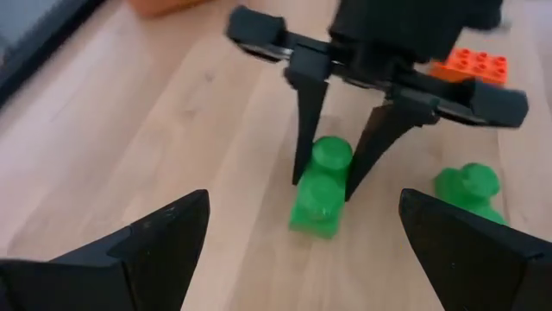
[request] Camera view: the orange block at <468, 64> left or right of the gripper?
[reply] I'm going with right.
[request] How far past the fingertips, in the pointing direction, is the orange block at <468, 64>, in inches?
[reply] Estimated 6.9 in.
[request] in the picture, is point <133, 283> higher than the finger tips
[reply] No.
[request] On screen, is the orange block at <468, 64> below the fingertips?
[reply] No.
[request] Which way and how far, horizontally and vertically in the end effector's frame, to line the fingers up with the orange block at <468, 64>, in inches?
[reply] Move the gripper 6.6 in right and 2.0 in up.
